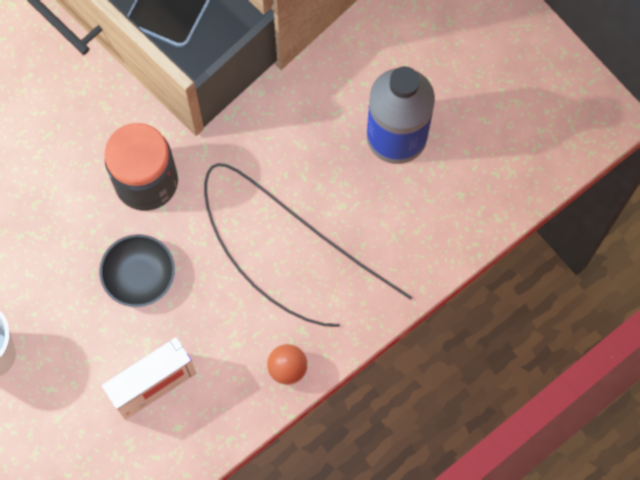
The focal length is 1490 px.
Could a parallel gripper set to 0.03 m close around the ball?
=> no
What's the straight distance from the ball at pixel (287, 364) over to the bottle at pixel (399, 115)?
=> approximately 0.28 m
